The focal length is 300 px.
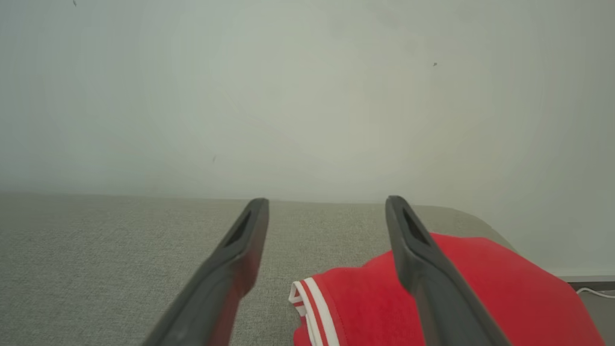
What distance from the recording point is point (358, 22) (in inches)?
17.84

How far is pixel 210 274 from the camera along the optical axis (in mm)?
74

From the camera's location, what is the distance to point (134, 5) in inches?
17.92

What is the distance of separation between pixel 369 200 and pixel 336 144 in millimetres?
127

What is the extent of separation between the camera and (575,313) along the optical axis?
0.179 metres

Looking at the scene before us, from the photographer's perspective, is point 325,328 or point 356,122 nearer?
point 325,328

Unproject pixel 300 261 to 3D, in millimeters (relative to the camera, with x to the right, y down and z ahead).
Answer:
(-7, 89, 293)

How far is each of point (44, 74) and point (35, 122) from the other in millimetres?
83

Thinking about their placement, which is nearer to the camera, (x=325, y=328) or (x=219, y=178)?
(x=325, y=328)

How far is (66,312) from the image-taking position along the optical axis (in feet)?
0.723

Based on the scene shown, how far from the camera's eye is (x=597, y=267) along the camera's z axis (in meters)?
0.599

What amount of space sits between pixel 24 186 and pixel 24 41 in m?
0.247

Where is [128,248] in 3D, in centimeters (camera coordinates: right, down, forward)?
(-17.0, 7.2, 29.2)

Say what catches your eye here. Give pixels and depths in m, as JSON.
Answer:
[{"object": "garment", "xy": [542, 320], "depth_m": 0.174}]

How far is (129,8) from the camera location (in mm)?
457

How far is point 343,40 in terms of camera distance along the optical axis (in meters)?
0.462

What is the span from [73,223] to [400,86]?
0.465 meters
